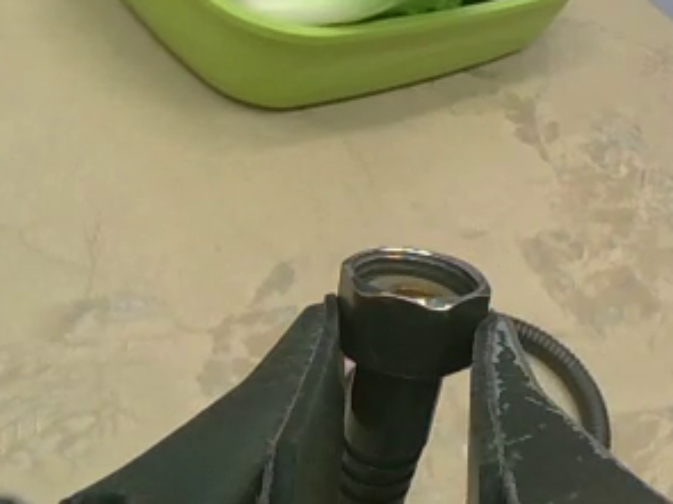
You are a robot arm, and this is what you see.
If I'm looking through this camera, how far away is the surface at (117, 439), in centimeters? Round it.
Looks like 39 cm.

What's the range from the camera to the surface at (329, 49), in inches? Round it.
Roughly 20 in.

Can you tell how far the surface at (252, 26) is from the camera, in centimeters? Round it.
Close to 48 cm.

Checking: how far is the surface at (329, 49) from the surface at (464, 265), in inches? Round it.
I'd say 15 in.

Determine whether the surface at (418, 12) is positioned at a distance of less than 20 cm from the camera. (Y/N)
N

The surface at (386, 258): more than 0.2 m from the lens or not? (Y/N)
N

